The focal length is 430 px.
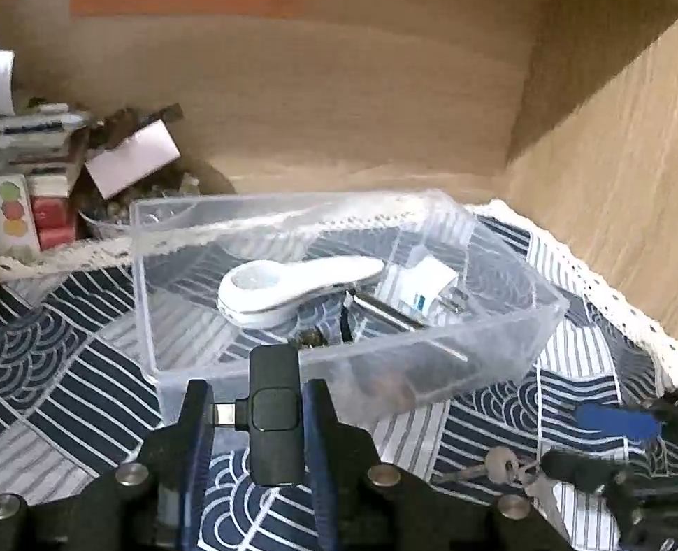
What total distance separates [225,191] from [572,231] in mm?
405

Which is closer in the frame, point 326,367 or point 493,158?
point 326,367

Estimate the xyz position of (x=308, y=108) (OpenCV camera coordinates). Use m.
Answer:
(-0.026, -0.170, 0.415)

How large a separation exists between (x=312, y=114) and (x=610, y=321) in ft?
1.271

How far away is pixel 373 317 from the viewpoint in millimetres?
325

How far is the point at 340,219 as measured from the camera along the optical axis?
375 mm

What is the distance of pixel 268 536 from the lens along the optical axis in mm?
175

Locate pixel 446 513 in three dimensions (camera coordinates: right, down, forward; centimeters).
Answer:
(2.2, 4.5, 7.2)

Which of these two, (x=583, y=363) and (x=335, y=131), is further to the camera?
(x=335, y=131)

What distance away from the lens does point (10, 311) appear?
0.244 metres

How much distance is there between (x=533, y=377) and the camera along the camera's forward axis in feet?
1.006

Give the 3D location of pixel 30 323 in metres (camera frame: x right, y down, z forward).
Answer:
(-0.208, 0.032, 0.236)

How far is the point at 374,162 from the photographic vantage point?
482 millimetres

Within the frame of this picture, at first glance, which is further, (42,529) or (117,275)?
(117,275)

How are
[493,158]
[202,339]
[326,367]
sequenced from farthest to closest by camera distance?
[493,158], [202,339], [326,367]

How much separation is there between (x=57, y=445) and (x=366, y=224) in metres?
0.305

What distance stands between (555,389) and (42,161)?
413mm

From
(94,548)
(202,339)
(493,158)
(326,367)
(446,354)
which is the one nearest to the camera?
(94,548)

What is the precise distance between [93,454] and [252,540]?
95 millimetres

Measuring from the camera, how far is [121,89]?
32.5cm

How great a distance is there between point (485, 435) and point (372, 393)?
0.309 feet

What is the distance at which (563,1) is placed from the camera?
0.394 metres

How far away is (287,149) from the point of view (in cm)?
43.2
